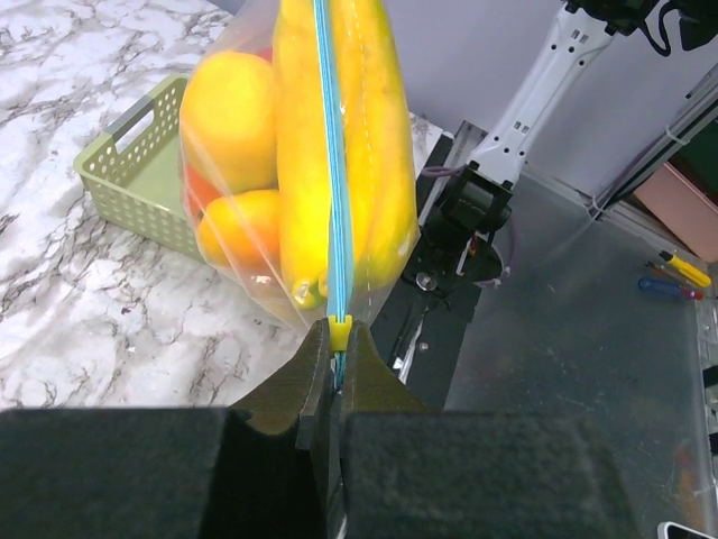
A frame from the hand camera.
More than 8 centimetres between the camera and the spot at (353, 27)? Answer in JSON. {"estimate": true}
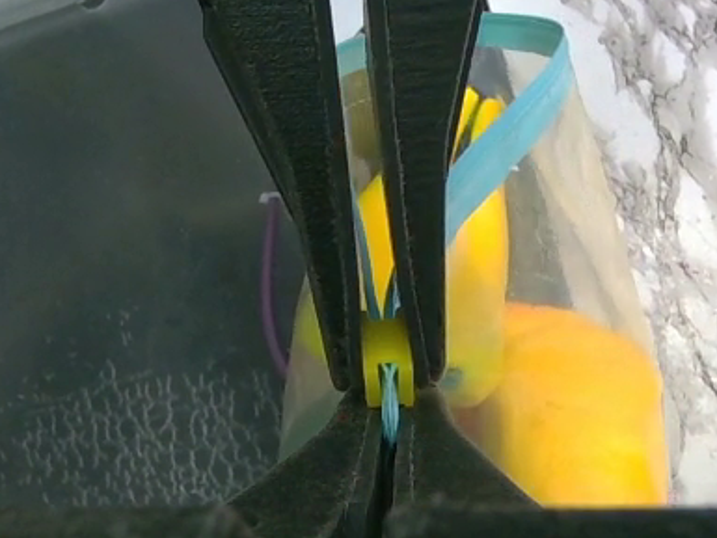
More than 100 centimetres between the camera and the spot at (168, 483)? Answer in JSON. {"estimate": false}
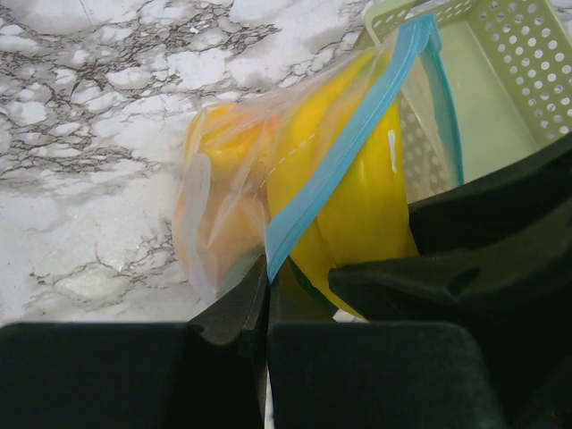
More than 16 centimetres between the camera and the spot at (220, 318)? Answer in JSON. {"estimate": false}
